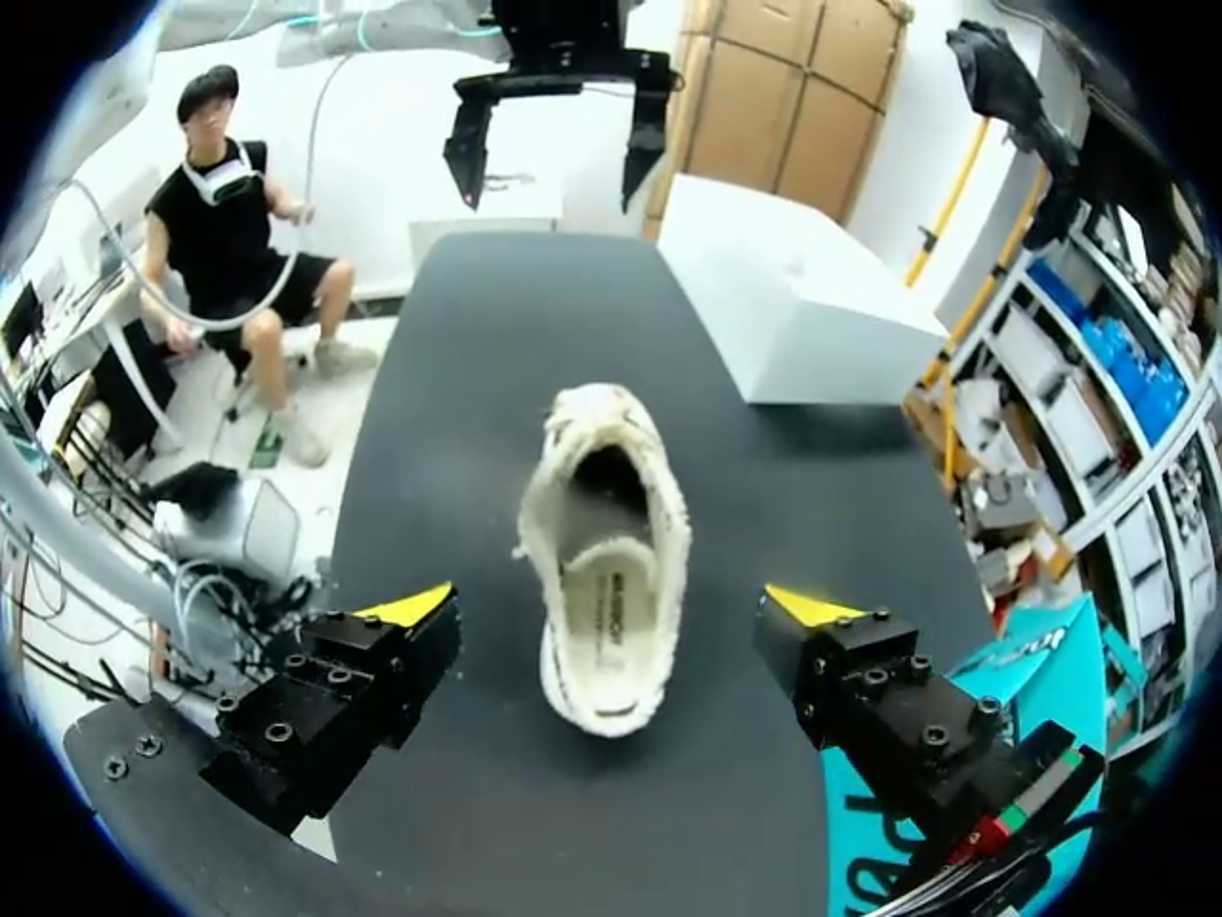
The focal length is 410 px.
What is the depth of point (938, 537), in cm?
35.3
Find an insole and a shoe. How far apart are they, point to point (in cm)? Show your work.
Insole: at (608, 597), depth ≈ 24.8 cm
Shoe: at (604, 533), depth ≈ 22.8 cm
Offset across the image ≈ 4.6 cm
Depth offset = 24.8 − 22.8 = 2.0 cm
Total distance = √(offset across the image² + depth offset²) = √(4.6² + 2.0²) = 5.0 cm
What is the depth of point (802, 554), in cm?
31.9
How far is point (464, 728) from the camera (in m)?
0.203
